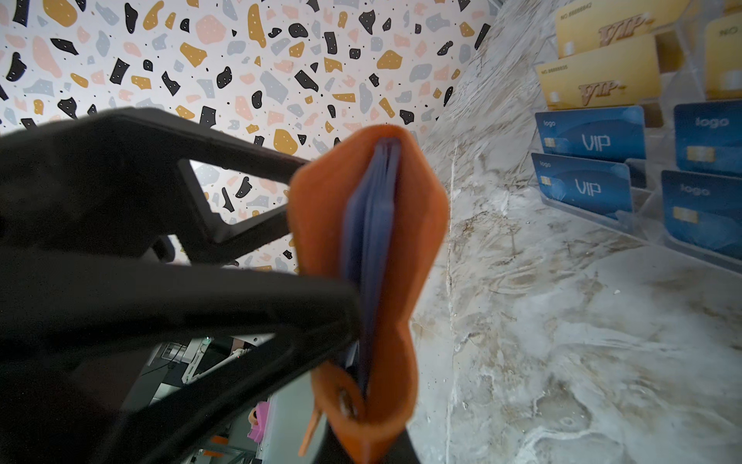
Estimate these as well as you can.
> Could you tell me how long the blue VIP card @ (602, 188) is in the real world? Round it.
Around 0.08 metres.
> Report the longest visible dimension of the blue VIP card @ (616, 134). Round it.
Around 0.08 metres.
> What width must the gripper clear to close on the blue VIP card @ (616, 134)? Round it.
Around 0.04 metres.
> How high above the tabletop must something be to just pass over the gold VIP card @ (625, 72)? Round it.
Around 0.09 metres.
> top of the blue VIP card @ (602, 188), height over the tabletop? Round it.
Around 0.05 metres.
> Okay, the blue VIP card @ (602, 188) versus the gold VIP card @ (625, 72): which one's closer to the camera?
The gold VIP card.
